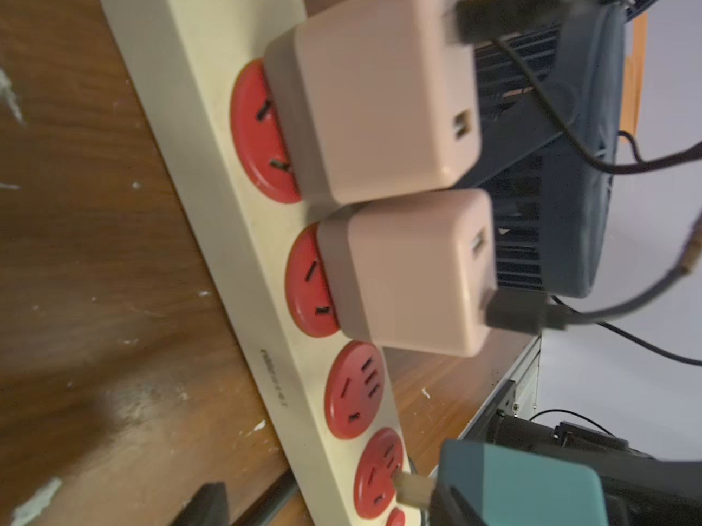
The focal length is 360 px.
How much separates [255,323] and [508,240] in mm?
126

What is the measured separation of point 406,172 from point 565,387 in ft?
2.188

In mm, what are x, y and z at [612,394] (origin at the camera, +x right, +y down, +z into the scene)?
(404, 193, 586)

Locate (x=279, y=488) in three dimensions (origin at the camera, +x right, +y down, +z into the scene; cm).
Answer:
(-3.2, 9.5, 15.7)

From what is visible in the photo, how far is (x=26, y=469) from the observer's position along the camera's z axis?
88 millimetres

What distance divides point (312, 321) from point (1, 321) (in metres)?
0.084

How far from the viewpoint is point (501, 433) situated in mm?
397

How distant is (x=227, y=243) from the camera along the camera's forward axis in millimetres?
115

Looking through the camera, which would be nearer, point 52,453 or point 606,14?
point 52,453

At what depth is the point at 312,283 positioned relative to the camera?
0.121 metres

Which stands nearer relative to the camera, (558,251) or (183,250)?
(183,250)

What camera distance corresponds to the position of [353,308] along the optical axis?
0.403 ft

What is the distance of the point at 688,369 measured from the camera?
533mm

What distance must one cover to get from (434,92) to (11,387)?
12.4 cm

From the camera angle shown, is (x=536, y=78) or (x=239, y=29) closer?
(x=239, y=29)

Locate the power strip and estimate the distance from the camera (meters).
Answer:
(194, 23), 0.090 meters

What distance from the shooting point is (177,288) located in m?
0.121

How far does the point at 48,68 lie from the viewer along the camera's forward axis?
0.306 feet
